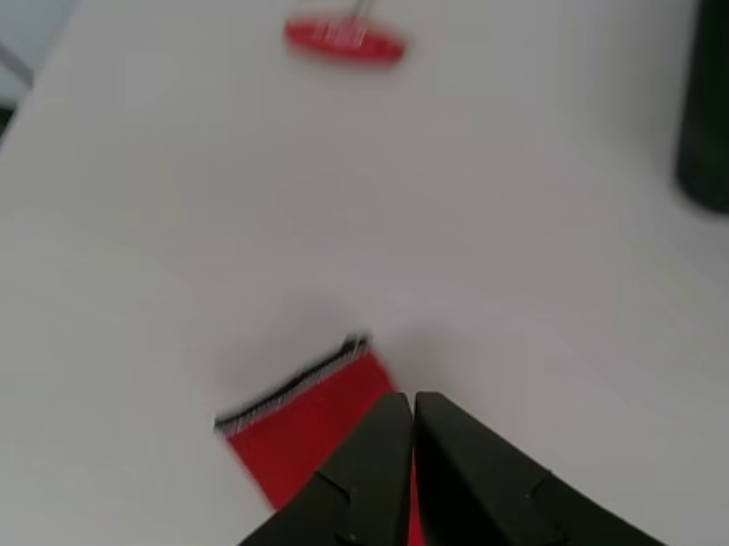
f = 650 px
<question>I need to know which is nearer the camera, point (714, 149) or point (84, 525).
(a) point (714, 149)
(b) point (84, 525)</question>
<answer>a</answer>
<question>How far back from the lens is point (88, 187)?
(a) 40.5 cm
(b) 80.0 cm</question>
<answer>a</answer>
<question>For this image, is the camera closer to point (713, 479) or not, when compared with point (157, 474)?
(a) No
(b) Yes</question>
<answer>b</answer>
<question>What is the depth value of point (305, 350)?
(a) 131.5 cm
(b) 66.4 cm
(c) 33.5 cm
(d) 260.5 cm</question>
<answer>c</answer>
